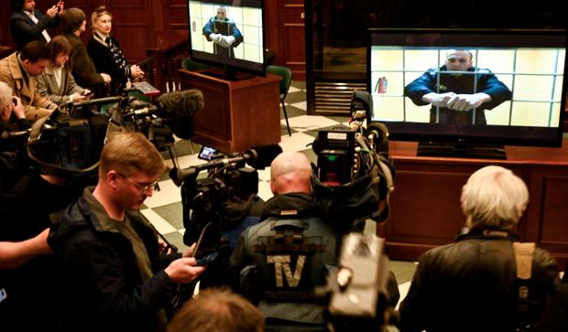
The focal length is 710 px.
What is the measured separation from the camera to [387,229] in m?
4.81

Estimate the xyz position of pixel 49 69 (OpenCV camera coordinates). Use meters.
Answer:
(-1.87, -0.76, 5.63)

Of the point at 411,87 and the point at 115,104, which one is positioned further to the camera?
the point at 411,87

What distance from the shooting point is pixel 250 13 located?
6593mm

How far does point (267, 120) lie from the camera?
23.4 feet

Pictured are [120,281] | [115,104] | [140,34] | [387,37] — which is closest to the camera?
[120,281]

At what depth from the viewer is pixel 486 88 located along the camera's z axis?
454 centimetres

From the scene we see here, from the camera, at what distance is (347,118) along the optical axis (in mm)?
8140

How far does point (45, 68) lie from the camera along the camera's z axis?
5.45m

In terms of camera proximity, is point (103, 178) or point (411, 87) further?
point (411, 87)

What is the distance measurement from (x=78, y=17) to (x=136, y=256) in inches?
180

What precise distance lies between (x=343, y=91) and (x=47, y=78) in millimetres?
3659

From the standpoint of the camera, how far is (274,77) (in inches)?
278

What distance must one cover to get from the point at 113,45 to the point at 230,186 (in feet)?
14.9

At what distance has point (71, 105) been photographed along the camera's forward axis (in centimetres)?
333

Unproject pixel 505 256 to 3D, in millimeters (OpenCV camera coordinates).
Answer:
(789, 323, 2535)

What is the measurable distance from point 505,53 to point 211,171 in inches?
97.8

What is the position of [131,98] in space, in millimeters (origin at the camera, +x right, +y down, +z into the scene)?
(-788, -350, 3662)

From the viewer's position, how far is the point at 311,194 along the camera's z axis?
269 cm

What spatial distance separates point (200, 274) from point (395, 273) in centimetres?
243

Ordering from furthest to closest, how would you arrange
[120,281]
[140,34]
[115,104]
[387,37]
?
[140,34], [387,37], [115,104], [120,281]

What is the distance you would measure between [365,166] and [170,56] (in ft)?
18.0

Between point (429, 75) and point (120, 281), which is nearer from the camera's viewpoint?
point (120, 281)
